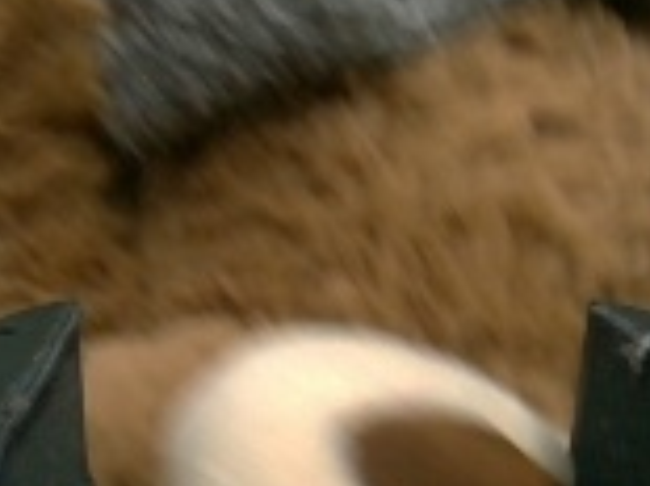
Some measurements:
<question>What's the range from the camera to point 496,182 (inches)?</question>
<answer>6.4 in from the camera.</answer>
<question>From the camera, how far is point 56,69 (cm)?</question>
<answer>Close to 17.9 cm.</answer>
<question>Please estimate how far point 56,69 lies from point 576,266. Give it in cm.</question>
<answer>About 10.5 cm.</answer>
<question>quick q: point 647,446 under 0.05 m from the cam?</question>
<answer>No.</answer>
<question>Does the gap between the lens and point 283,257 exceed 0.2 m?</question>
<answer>No.</answer>
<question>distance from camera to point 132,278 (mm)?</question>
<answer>Estimated at 174 mm.</answer>
